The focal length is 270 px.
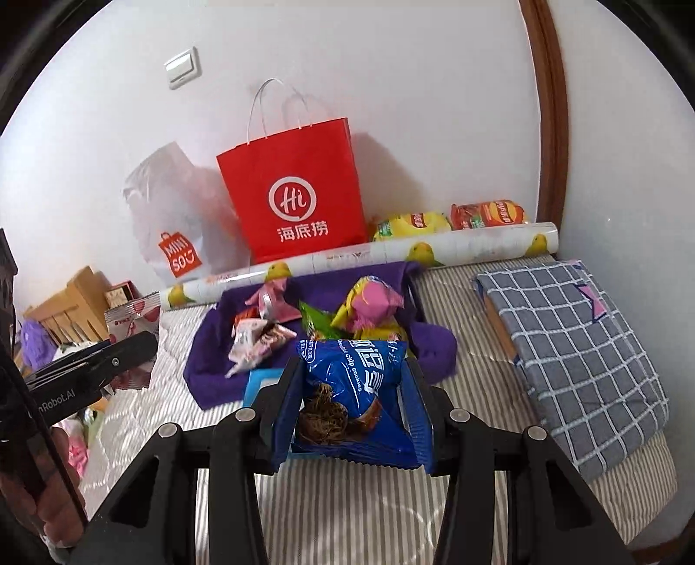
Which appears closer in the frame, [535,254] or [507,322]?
[507,322]

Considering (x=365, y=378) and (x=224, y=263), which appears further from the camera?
(x=224, y=263)

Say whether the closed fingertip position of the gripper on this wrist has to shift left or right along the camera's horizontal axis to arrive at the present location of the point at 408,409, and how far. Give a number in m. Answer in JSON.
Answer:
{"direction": "right", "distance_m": 0.020}

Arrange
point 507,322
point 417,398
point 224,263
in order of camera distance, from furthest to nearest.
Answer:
point 224,263
point 507,322
point 417,398

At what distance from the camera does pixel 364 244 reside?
453mm

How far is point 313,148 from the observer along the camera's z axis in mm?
376

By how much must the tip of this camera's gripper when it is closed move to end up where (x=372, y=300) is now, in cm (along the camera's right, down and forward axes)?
(1.9, -3.2, 16.3)

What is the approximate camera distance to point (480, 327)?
35.0 centimetres

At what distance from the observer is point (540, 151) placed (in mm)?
460

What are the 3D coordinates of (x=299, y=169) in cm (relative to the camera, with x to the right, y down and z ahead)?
(-8.9, -20.6, 39.6)

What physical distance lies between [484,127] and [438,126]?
0.110m

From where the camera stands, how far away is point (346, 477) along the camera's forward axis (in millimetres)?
226

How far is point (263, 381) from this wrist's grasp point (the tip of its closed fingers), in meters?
0.178

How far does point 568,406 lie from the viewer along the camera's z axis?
197 millimetres

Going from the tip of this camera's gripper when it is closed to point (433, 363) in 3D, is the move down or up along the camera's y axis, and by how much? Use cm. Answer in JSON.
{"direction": "down", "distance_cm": 3.9}

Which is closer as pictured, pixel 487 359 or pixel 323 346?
pixel 323 346

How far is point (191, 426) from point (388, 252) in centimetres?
40.9

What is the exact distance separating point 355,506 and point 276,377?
159mm

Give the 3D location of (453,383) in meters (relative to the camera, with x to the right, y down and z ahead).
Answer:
(0.119, 0.106, 0.292)

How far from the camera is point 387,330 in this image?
0.308 metres

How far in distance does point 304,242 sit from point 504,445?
0.471 m

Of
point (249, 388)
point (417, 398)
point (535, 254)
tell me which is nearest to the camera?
point (417, 398)

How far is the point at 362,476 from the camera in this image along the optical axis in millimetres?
225

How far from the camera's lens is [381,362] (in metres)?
0.113

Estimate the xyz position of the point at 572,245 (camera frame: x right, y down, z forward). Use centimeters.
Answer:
(53.6, -12.2, 48.3)

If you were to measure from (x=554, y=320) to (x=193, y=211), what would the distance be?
2.010 ft

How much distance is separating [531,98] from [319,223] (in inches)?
22.71
